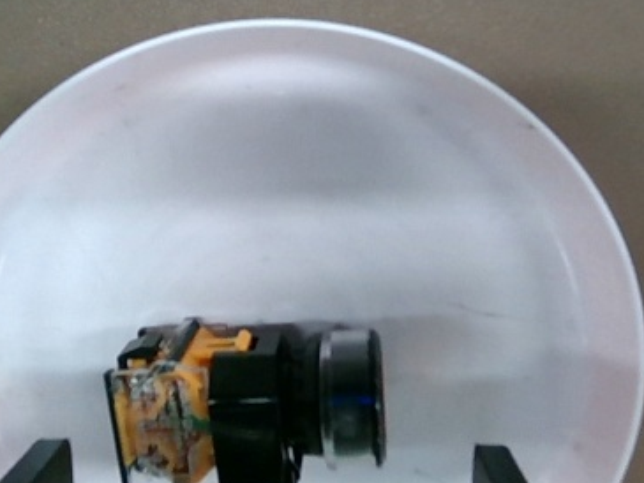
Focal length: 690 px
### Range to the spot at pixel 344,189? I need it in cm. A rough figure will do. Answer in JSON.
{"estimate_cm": 18}

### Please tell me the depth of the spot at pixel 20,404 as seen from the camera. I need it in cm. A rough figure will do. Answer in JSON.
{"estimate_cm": 19}

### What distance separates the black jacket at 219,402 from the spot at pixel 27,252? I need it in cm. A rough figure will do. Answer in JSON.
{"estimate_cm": null}

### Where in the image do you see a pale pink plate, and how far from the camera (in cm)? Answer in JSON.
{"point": [284, 122], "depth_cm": 17}

